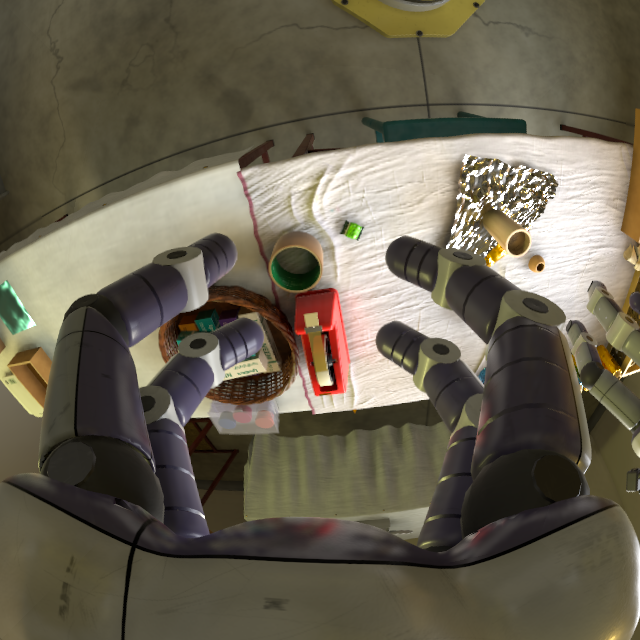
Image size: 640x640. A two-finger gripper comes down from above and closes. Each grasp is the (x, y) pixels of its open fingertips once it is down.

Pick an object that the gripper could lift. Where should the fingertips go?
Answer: [[522, 256], [547, 267]]

